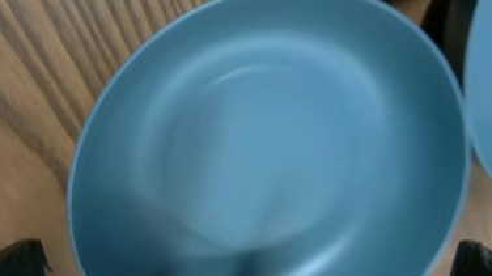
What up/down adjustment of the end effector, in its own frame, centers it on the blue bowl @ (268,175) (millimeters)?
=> 72 millimeters down
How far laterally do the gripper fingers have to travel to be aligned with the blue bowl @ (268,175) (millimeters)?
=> 11 millimeters right
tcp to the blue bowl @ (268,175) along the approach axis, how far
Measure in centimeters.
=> approx. 13.7 centimeters
